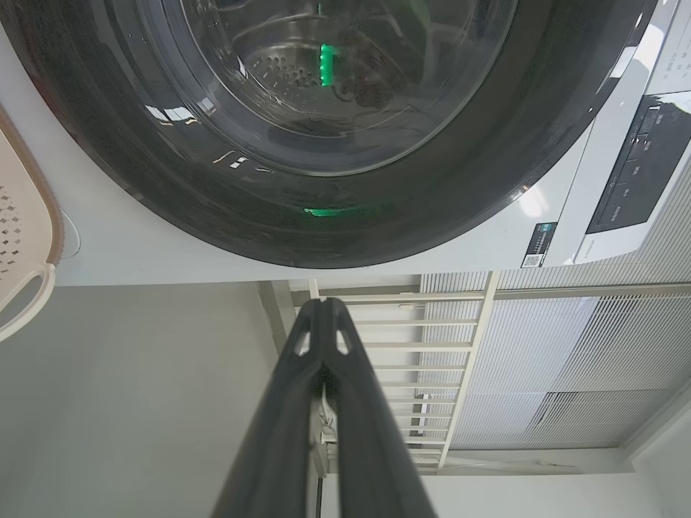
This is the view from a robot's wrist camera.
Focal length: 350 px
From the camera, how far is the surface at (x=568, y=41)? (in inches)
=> 10.7 in
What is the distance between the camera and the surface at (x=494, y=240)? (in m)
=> 0.434 m
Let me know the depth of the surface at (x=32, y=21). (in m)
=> 0.253 m
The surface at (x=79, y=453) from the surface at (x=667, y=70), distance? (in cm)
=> 93.4 cm
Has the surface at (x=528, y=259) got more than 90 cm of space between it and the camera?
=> No
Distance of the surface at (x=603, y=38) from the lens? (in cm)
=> 25.7 cm
